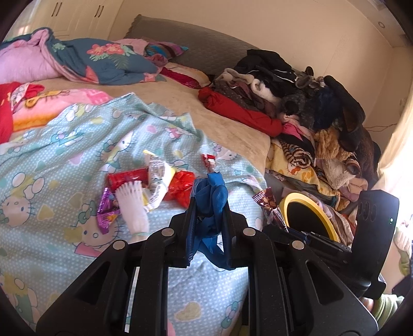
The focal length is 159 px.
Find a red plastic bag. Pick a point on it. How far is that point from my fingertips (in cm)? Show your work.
Where the fingertips would meet: pixel (206, 206), depth ≈ 13.1 cm
Red plastic bag: pixel (181, 185), depth ≈ 27.5 cm
Forward = object depth - fingertip depth = 27.5 - 13.1 = 14.4 cm
Right of the fingertips ≈ -4.4 cm
Down from the fingertips ≈ 0.1 cm
Distance = √(forward² + right² + down²) = √(14.4² + (-4.4)² + 0.1²) = 15.1 cm
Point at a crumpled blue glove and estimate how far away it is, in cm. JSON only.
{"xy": [211, 196], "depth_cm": 10.6}
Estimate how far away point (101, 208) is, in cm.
18.2
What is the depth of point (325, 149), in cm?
76.3
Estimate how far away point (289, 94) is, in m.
0.840
